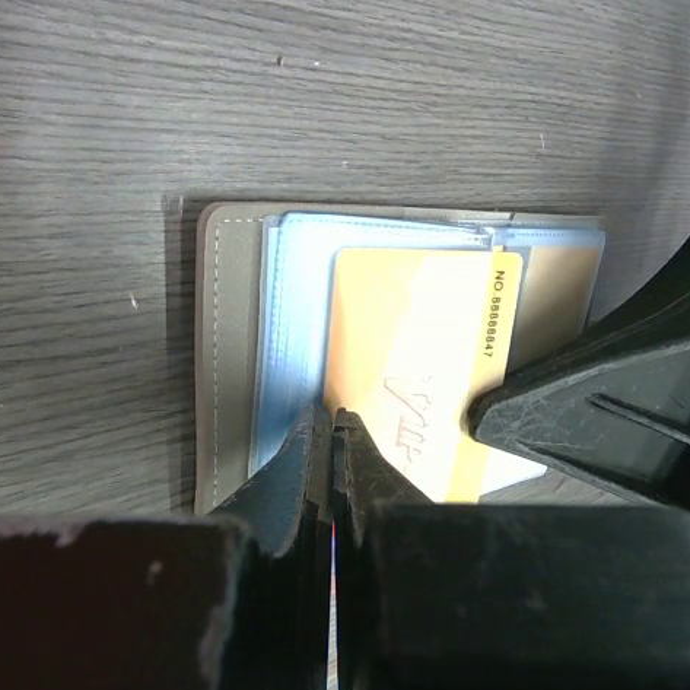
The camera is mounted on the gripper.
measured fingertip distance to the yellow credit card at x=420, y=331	36 millimeters
